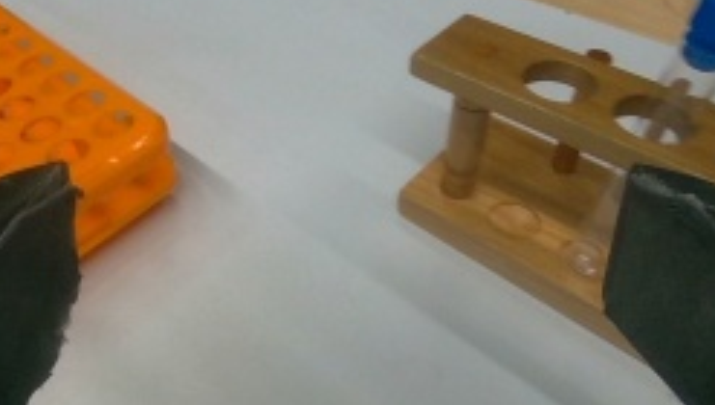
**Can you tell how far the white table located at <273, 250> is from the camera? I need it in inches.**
about 10.6 in

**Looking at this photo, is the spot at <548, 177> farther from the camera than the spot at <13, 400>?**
yes

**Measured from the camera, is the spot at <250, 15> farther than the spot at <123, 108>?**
yes

